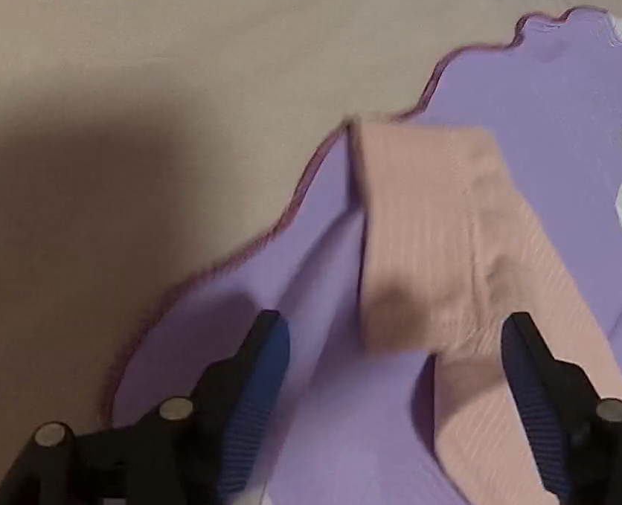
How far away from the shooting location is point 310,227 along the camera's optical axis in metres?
0.16

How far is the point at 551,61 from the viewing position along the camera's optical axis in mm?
256

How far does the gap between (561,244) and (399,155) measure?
124 mm

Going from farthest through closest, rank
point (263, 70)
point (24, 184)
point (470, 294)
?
1. point (470, 294)
2. point (263, 70)
3. point (24, 184)

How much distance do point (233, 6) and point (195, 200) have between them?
0.262ft

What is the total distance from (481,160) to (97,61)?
17.0 centimetres

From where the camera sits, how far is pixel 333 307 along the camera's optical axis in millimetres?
160

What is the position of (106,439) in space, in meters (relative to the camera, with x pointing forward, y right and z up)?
(0.080, -0.042, -0.038)

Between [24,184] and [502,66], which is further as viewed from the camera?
[502,66]

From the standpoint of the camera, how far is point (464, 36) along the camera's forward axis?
0.22 meters

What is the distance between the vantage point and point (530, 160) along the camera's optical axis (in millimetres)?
228

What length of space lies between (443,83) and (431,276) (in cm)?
9.7

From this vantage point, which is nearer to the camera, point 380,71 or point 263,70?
point 263,70

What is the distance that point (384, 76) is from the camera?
0.622 feet

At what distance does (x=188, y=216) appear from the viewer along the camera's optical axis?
146mm

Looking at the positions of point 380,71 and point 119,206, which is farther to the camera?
point 380,71

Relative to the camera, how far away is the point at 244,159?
156 millimetres

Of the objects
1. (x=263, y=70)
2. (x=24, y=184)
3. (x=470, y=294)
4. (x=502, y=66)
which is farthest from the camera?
(x=502, y=66)

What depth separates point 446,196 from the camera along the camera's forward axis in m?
0.19

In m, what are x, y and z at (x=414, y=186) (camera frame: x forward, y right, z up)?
(0.179, 0.042, 0.027)

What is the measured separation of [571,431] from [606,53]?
0.36 metres

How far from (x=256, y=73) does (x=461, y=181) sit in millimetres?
100

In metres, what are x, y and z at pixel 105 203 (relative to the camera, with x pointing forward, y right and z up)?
(0.133, -0.065, 0.014)
